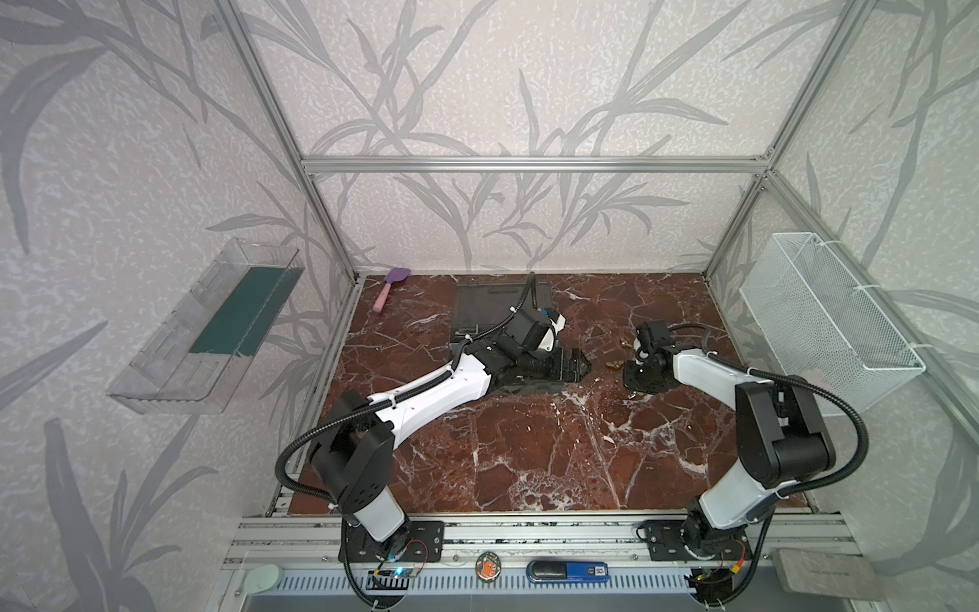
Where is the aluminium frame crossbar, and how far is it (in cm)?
(314, 165), 96.2 cm
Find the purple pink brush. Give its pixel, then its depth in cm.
(396, 275), 124.9 cm
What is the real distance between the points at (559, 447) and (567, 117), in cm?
78.5
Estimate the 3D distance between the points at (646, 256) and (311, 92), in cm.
103.4
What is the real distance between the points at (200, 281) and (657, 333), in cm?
88.0
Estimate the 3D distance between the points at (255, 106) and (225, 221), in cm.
28.5
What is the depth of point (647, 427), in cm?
91.5
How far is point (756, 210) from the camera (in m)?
1.05
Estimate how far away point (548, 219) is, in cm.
113.2
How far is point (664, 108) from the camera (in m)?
0.89
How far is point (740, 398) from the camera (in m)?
0.51
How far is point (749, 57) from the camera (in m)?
0.81
